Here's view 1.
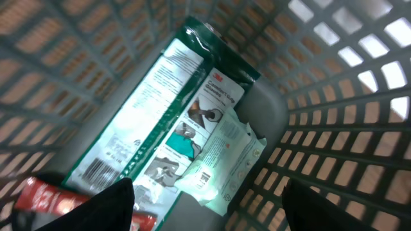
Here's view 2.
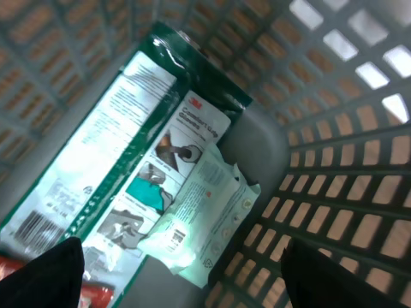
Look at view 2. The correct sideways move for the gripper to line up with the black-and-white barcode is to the left.
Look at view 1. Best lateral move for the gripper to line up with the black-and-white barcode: left.
